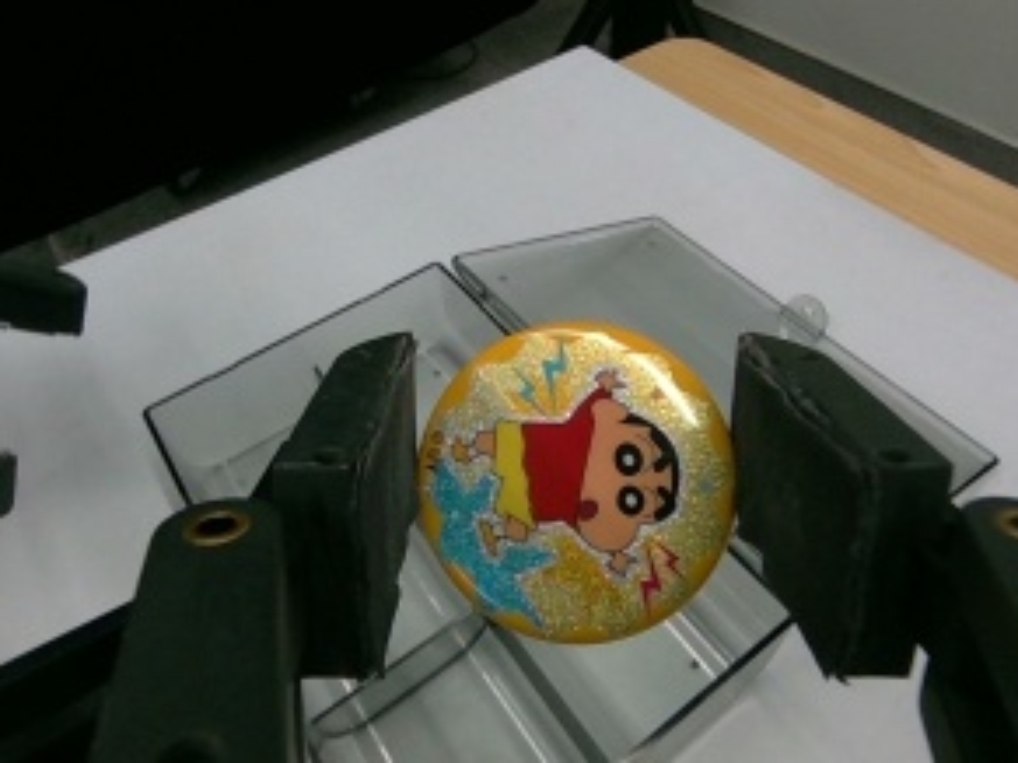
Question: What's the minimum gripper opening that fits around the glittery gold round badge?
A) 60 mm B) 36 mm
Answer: B

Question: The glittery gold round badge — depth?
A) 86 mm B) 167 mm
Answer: A

